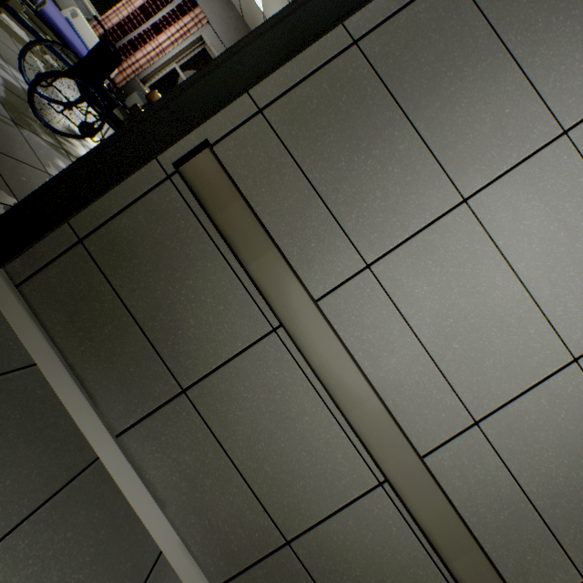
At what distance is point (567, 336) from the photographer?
1.22 metres

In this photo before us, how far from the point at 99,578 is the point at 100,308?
3.28 ft

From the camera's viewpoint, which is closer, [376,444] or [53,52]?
[376,444]

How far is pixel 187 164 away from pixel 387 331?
3.63 ft

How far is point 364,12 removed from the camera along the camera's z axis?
1231 millimetres

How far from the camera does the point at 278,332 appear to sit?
50.2 inches

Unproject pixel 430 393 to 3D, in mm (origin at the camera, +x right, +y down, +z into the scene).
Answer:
(597, 437, 1253)

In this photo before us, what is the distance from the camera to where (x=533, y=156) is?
1.21m

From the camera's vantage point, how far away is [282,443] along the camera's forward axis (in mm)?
1284

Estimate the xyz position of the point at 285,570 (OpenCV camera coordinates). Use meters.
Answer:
(-0.03, 1.24, 1.30)

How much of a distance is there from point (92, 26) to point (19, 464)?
867 centimetres

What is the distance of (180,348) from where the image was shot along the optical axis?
1.29 m

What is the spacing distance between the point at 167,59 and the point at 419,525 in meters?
8.43

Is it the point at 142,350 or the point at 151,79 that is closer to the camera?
the point at 142,350

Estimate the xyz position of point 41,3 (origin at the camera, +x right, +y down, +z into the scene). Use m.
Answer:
(-2.25, -2.59, 2.62)

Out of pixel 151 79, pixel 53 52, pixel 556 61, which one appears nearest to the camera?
pixel 556 61

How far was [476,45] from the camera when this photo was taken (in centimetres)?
121

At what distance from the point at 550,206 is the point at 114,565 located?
224 cm

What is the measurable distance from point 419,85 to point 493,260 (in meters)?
0.80

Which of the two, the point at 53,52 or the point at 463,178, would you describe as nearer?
the point at 463,178

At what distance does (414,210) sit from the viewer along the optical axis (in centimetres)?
124

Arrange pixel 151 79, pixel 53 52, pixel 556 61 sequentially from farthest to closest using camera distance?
pixel 151 79 → pixel 53 52 → pixel 556 61

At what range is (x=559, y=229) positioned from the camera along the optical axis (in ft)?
3.99
